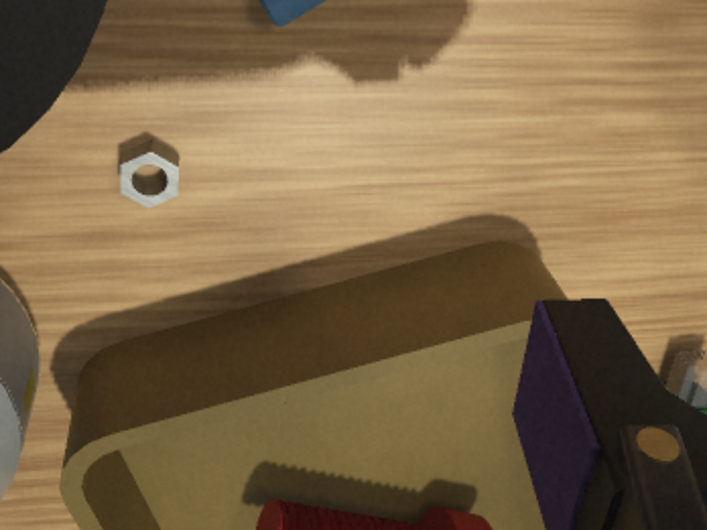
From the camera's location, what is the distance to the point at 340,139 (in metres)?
0.187

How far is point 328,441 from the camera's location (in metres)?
0.241

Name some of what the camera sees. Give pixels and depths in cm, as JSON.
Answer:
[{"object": "tray", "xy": [326, 455], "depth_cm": 24.5}, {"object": "plug", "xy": [695, 378], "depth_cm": 24.2}, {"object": "nut", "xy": [145, 187], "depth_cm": 18.2}]

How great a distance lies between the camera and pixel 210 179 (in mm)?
187

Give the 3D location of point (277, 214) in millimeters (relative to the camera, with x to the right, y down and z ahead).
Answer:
(-19, -13, 196)

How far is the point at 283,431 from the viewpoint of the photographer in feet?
0.773

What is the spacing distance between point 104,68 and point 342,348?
3.35 inches

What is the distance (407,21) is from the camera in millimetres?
173

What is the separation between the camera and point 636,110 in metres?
0.198

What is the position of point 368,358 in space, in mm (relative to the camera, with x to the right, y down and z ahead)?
(3, 21, 187)

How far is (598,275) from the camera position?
22.7 centimetres

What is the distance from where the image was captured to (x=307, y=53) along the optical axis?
17.4 cm
